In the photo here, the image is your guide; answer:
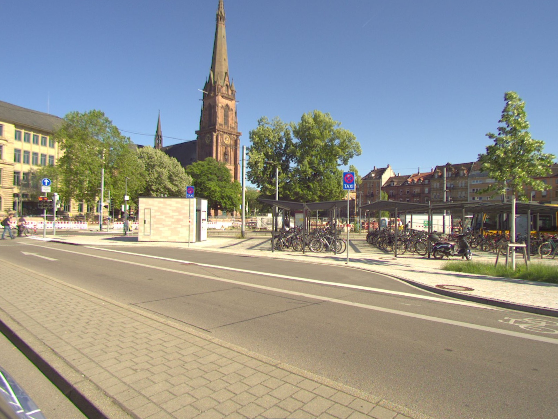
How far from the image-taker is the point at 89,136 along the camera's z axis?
199ft

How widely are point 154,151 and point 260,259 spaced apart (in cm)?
6697

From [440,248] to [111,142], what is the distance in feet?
208

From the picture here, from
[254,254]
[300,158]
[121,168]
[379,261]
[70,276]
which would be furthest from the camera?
[121,168]

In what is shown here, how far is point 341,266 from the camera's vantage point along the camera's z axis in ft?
38.6

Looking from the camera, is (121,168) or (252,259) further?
(121,168)

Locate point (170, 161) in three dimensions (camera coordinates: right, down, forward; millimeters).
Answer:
(-23969, -10342, 77179)

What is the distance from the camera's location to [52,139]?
63.3 m

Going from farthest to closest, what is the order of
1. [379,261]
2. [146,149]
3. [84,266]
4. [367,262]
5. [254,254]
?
[146,149]
[254,254]
[379,261]
[367,262]
[84,266]

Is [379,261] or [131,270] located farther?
[379,261]

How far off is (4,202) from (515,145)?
3198 inches

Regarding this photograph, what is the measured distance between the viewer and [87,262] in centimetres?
1235

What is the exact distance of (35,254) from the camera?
14.9 metres

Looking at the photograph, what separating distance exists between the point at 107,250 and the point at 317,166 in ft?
151

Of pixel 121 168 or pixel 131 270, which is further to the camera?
pixel 121 168

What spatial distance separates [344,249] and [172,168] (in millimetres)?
62980

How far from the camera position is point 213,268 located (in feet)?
37.4

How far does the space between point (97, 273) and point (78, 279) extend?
98cm

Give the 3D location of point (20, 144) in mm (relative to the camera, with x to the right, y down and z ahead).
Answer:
(-51659, -12573, 69845)

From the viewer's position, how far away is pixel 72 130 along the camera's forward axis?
64.9 meters

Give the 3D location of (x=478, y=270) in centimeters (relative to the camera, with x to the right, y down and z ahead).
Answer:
(641, 189, 1116)

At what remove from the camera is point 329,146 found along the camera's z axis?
209ft

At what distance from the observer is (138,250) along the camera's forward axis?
1752 cm
